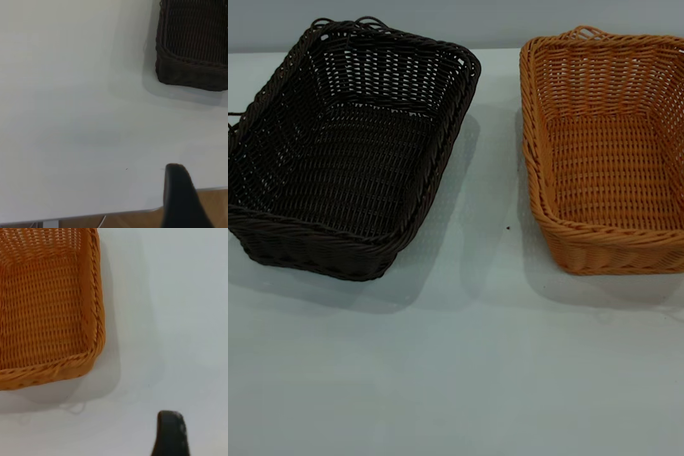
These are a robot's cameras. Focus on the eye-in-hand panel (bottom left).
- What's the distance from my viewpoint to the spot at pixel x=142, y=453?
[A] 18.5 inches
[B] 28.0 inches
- A
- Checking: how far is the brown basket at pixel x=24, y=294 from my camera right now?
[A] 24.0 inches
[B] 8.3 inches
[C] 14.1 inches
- A
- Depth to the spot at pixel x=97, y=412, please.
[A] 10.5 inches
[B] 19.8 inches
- B
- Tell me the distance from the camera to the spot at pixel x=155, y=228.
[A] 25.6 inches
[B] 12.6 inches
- A
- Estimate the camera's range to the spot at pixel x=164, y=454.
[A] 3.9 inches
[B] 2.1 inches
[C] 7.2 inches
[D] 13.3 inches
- A
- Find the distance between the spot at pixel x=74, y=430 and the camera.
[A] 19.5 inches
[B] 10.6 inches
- A
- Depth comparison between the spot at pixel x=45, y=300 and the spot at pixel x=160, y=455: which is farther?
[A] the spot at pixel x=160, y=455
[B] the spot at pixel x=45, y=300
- B
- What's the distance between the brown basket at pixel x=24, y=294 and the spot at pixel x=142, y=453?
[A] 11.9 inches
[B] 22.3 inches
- A
